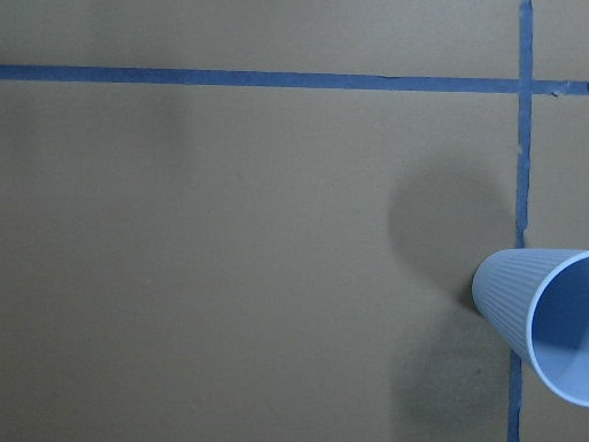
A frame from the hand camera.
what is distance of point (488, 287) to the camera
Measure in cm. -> 34.0 cm
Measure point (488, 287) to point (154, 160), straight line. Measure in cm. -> 23.4 cm
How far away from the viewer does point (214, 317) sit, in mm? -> 367 mm
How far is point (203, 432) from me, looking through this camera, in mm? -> 371 mm
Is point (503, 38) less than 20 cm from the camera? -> no
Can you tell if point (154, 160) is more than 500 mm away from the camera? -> no
